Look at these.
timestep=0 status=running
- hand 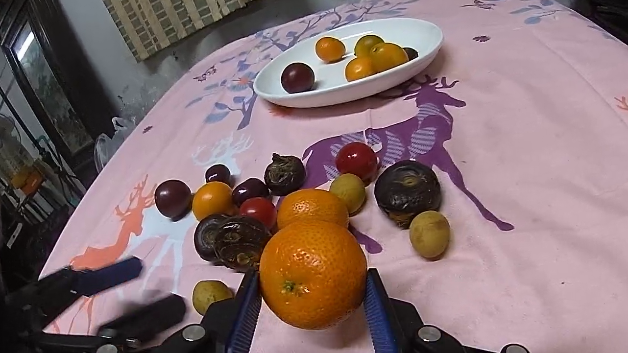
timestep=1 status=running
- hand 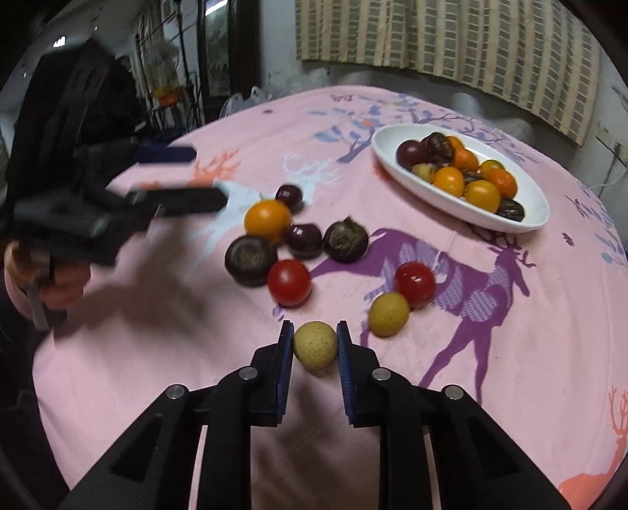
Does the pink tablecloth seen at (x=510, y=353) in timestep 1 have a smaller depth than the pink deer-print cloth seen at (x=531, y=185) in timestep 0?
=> yes
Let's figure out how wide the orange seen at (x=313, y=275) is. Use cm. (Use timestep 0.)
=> 4.2 cm
